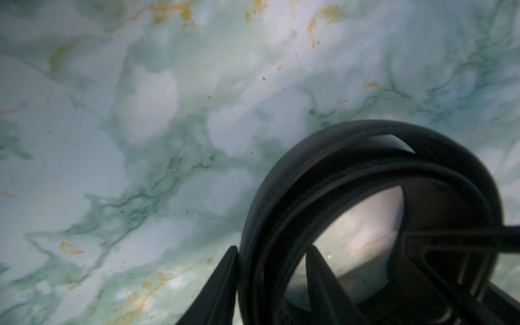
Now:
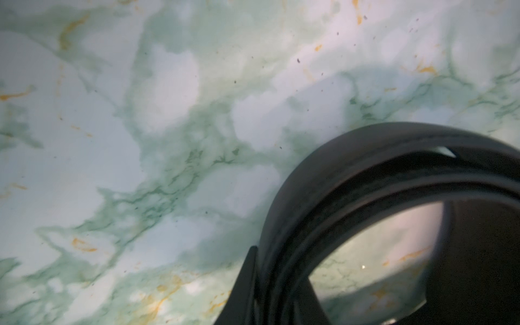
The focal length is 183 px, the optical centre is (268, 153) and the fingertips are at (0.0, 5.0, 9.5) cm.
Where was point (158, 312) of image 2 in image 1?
[143, 308]
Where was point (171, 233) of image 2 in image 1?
[154, 233]
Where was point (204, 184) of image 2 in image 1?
[184, 187]
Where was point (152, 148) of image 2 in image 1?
[136, 156]
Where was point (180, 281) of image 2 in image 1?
[163, 278]
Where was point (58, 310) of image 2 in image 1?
[45, 312]
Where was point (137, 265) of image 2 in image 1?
[123, 265]
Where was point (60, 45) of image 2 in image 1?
[50, 67]
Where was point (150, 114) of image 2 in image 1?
[134, 126]
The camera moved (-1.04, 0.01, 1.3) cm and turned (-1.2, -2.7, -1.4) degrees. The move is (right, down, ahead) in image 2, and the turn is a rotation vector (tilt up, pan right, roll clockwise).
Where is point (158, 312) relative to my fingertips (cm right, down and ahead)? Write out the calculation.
In image 1: (143, 308)
Lens distortion: small
Without the rotation = (143, 308) rotated by (1.2, 2.7, 1.4) degrees = (154, 294)
Disparity in y = 294 - 312 = -18 px
Pixels from centre = 294 - 153 = 141 px
Depth = (focal length × move down - pixels from centre × move ahead) / disparity = (183 × 0.01 - 141 × 1.3) / (-18) = (1.83 - 183.3) / (-18) = -181.47 / (-18) = 10.1 cm
Right of the camera ≈ -6.1 cm
Down from the camera ≈ 8.3 cm
From the fingertips = (right, down, depth) - fingertips = (-6.1, 8.3, 10.1) - (0.0, 5.0, 9.5) = (-6.1, 3.3, 0.6) cm
If I closed now, would that point be between the fingertips? no
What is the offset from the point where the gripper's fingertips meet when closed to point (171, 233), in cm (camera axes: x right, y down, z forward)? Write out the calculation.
In image 1: (154, 233)
Lens distortion: small
Without the rotation = (154, 233) rotated by (1.2, 2.7, 1.4) degrees = (165, 224)
Disparity in y = 224 - 233 = -9 px, too small to triangulate
Depth by eye ≈ 9.4 cm
Right of the camera ≈ -5.0 cm
Down from the camera ≈ 3.9 cm
From the fingertips = (right, down, depth) - fingertips = (-5.0, 3.9, 9.4) - (0.0, 5.0, 9.5) = (-5.0, -1.1, -0.1) cm
If I closed now, would that point be between the fingertips? no
